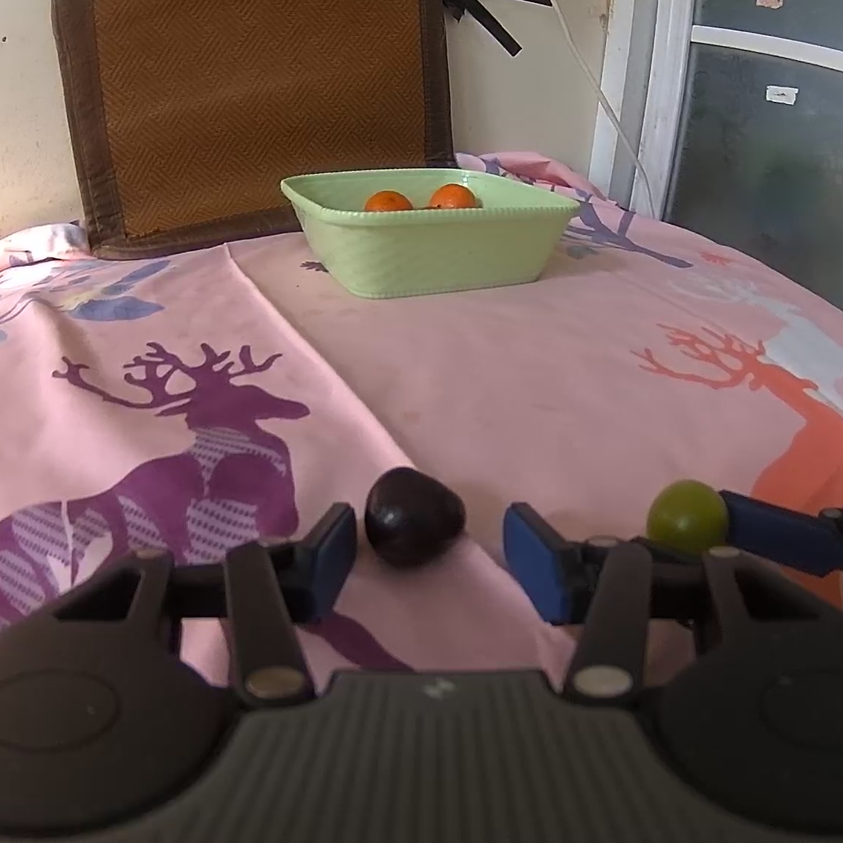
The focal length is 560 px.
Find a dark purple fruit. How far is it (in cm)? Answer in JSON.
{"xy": [415, 515], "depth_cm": 15.0}
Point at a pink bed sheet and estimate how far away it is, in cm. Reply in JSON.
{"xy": [500, 368], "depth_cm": 25.7}
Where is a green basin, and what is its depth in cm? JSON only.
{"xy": [426, 249], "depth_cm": 30.2}
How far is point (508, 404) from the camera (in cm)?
23.3
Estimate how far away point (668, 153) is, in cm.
61.8
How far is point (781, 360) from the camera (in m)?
0.29
